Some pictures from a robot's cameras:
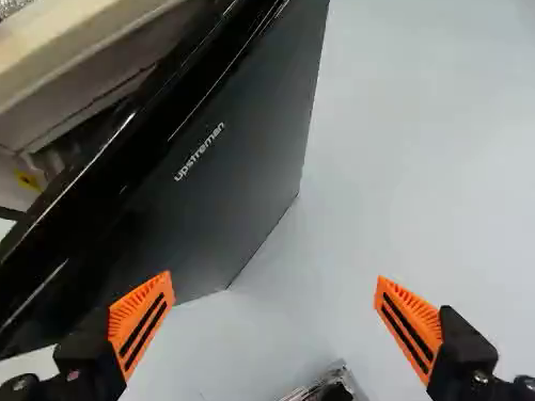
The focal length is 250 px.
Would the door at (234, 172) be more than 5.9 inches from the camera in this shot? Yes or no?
yes
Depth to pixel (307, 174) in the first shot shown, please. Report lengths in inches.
40.8 inches.
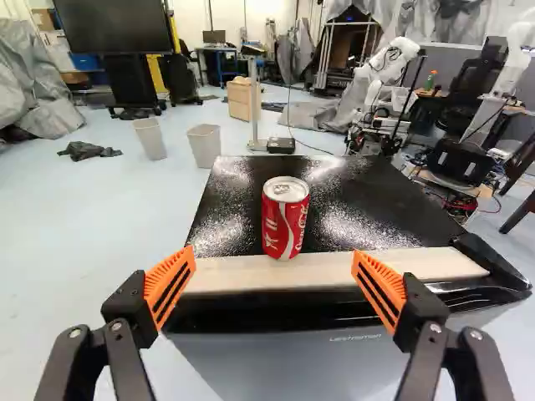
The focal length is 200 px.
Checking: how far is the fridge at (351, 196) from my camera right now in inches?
The camera is 16.1 inches from the fridge at (351, 196).
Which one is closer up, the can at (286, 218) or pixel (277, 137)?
Going with the can at (286, 218).
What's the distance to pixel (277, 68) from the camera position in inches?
That's 259.4 inches.
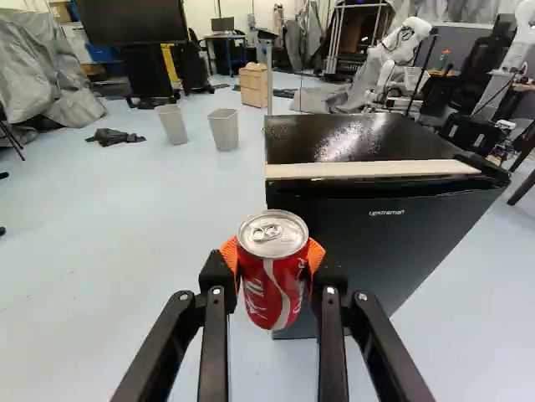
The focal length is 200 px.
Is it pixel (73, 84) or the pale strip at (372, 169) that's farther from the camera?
That would be pixel (73, 84).
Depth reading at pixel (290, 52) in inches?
Its depth is about 250.3 inches.
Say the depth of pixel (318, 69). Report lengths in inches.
I'd estimate 234.5 inches.
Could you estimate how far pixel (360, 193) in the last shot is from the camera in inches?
Close to 15.1 inches.
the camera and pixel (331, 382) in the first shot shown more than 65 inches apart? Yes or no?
no
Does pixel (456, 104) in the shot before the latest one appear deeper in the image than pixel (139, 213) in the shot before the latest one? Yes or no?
yes
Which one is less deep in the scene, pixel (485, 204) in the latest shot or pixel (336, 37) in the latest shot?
Should be pixel (485, 204) in the latest shot.
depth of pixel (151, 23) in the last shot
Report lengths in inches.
Maybe 111.3 inches.
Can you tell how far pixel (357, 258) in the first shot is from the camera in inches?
Around 36.4 inches.
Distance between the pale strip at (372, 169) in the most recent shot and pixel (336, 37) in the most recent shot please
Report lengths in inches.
The distance is about 219.6 inches.
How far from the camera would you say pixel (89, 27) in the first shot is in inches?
Roughly 8.9 inches from the viewpoint.
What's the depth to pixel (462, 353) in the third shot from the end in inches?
4.0 inches from the camera.
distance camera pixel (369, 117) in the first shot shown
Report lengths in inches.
Somewhere near 42.4 inches.
